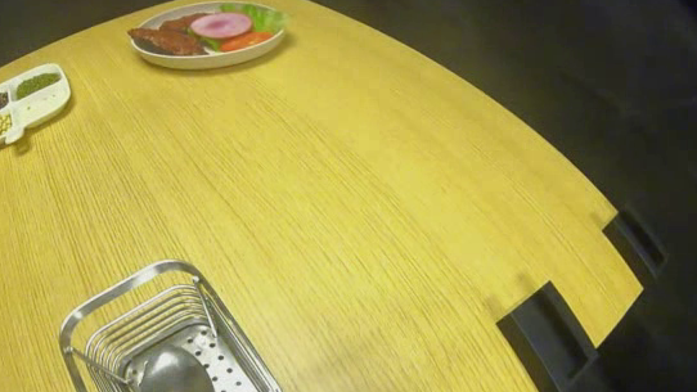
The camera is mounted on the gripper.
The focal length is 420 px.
| pixel x=389, y=199 vs pixel x=140, y=8 nearer camera | pixel x=389, y=199 |
| nearer to lens (pixel x=488, y=359 / pixel x=220, y=61) | pixel x=488, y=359 |
| viewer distance to pixel x=97, y=70 (cm) | 49.7 |
| pixel x=404, y=58 distance from viewpoint (cm) | 55.4 |
| estimated depth of pixel x=462, y=34 (cm) | 55.4 |
| pixel x=404, y=58–pixel x=389, y=199 distance (cm) | 30.3 |
